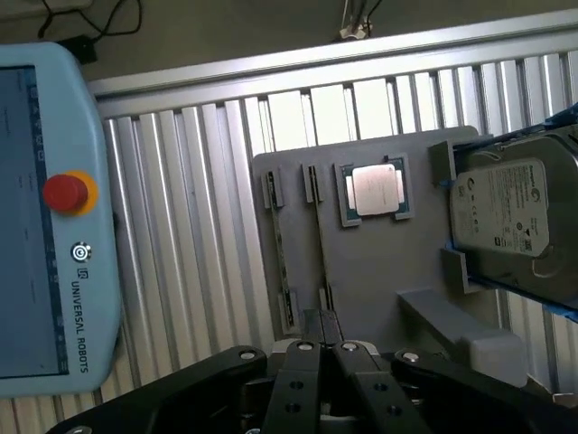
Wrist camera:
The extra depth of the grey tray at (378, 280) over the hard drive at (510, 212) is 9.3 centimetres.
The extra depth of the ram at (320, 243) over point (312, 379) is 23.4 centimetres.
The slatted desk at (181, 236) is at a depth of 33.4 centimetres.
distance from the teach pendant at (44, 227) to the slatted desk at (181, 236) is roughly 11.1 centimetres
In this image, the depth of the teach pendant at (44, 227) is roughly 29.7 centimetres.
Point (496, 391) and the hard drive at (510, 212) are 18.4 centimetres apart.
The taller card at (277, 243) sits 31.9 centimetres from the camera.
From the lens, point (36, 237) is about 29.8 centimetres away.
